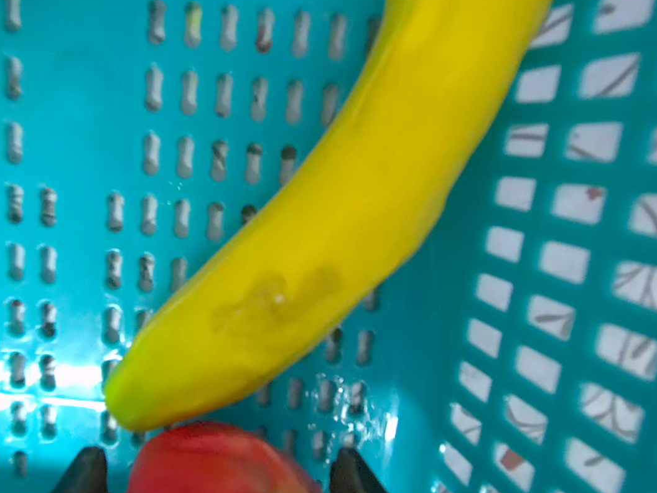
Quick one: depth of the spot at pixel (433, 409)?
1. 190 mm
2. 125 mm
2.
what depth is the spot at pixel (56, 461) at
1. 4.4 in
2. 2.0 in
1.
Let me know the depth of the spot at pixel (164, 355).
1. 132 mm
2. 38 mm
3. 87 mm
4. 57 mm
3.
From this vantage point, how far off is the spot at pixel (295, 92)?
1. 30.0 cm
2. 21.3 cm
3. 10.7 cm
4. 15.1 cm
3.
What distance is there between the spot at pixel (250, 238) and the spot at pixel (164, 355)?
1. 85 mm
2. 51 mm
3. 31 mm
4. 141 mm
3.
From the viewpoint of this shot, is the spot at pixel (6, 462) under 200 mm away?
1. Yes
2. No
1.
